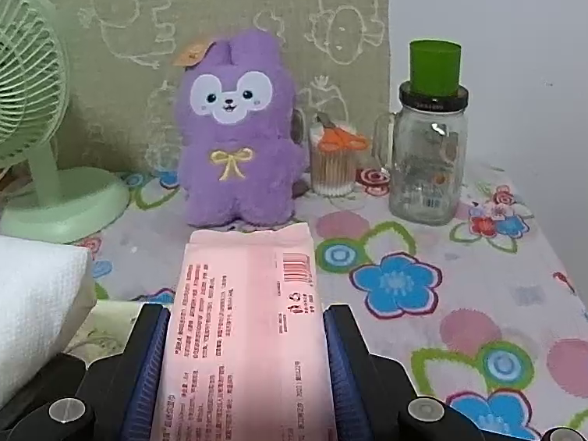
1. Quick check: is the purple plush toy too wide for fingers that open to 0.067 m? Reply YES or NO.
YES
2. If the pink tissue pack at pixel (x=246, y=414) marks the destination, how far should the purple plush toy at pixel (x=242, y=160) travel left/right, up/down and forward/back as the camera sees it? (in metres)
right: 0.003, down: 0.082, back: 0.397
